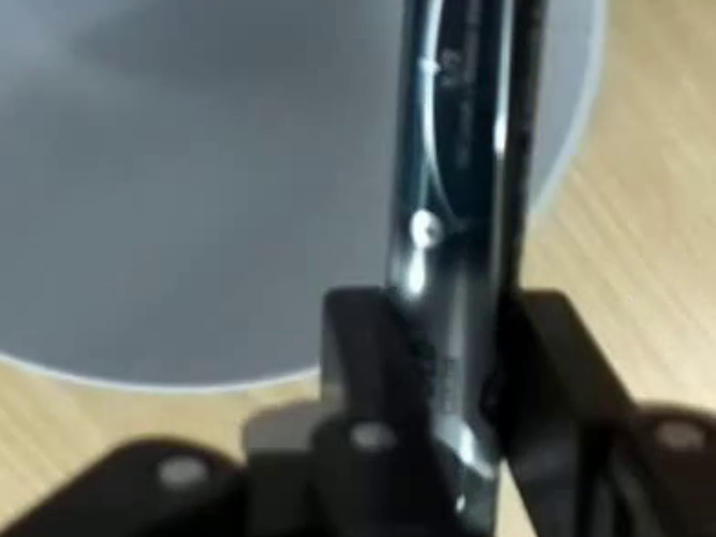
<question>pixel (225, 234) further than 50 centimetres from cam</question>
<answer>no</answer>
<question>the marker @ (475, 46) further than 30 centimetres from cam</question>
<answer>no</answer>
<question>pixel (94, 263) further than 60 centimetres from cam</question>
<answer>no</answer>
<question>pixel (583, 532) further than 30 centimetres from cam</question>
<answer>no</answer>
